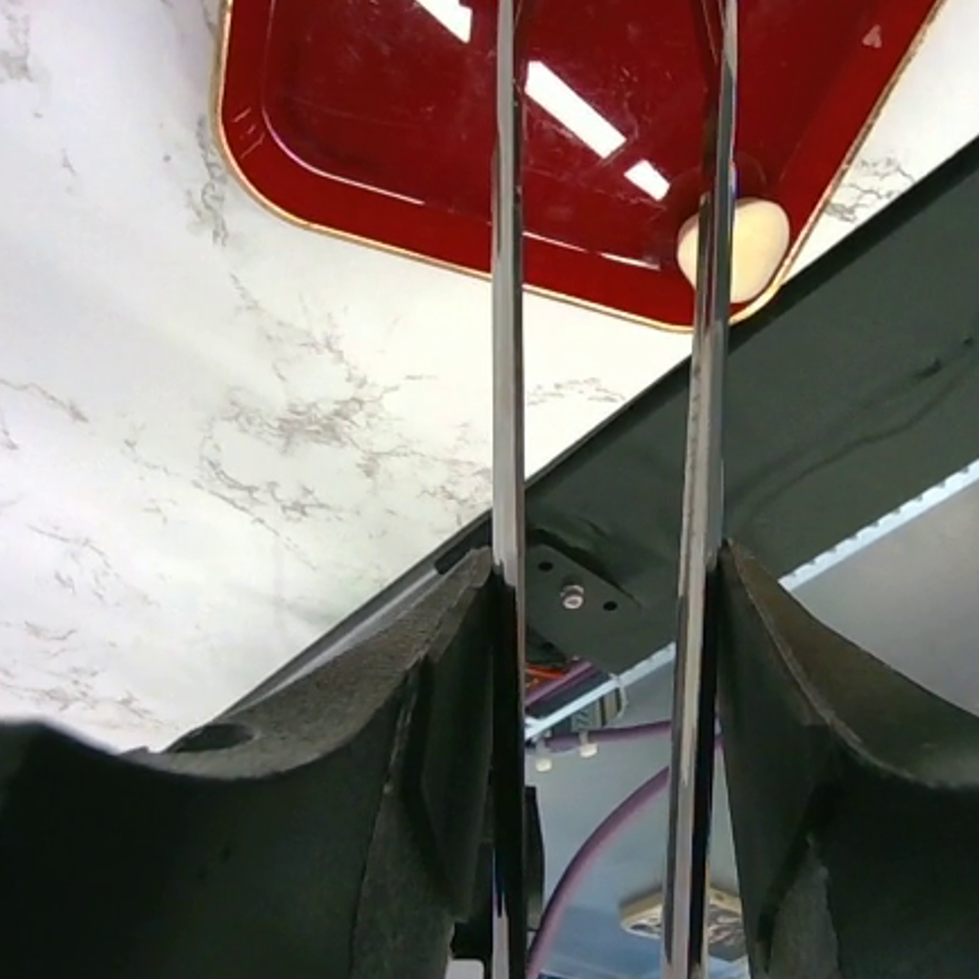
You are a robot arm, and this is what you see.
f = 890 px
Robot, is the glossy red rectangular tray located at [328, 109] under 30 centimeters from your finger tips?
Yes

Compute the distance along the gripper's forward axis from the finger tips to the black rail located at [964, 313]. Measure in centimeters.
15.4 centimeters

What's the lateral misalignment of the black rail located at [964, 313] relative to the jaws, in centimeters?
12.5 centimeters to the right

